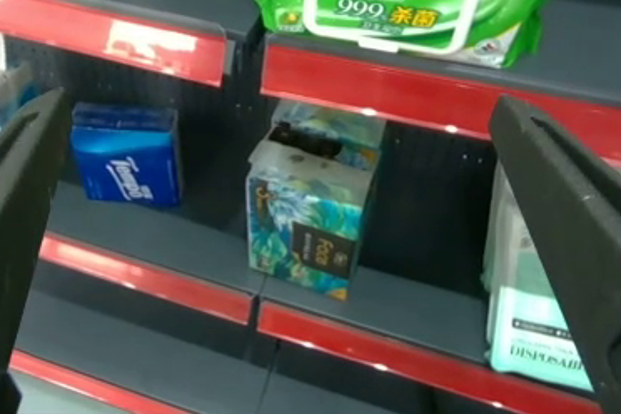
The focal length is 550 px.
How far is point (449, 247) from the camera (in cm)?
77.3
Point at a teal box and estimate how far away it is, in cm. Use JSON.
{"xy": [307, 192], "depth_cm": 58.6}
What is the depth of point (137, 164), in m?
0.751
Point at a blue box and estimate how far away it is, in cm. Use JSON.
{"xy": [122, 137], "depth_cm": 72.9}
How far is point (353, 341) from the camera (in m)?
0.665
